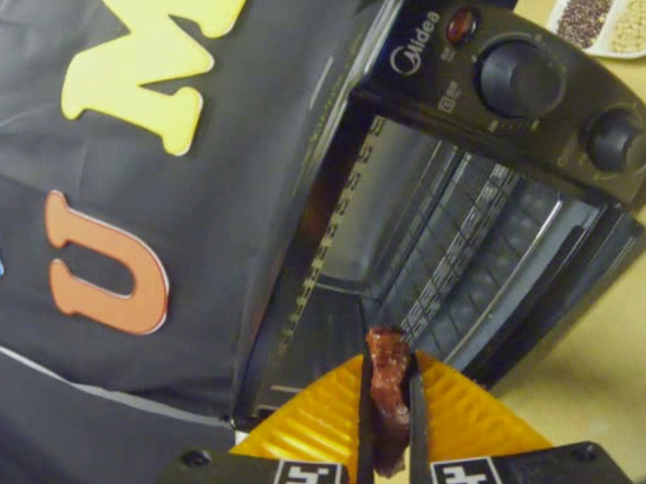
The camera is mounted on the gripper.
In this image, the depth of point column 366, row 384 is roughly 4.7 inches.
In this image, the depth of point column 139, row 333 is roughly 29.0 inches.
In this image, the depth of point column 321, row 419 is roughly 3.9 inches.
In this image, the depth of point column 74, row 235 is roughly 25.2 inches.
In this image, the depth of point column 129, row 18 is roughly 18.1 inches.
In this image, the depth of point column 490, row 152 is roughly 5.9 inches.
